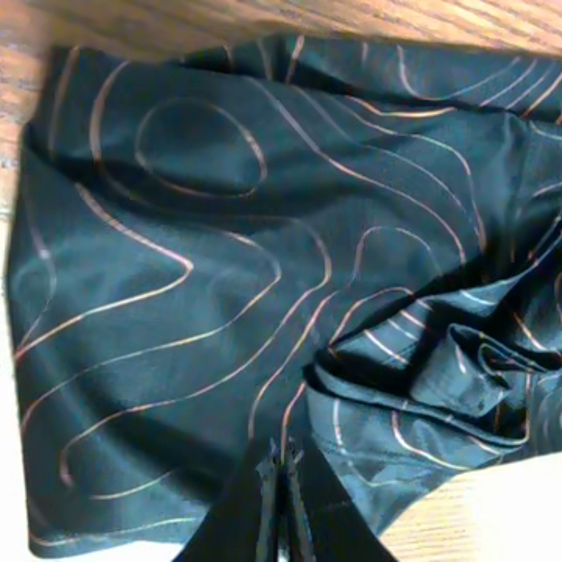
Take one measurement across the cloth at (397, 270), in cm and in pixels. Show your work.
Real span: about 20.0 cm
Edge pixels: (384, 42), (412, 502)
Span in pixels = sqrt((412 - 384)^2 + (502 - 42)^2) = 461 px
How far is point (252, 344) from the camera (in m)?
0.188
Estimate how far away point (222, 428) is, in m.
0.190
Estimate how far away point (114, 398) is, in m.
0.172
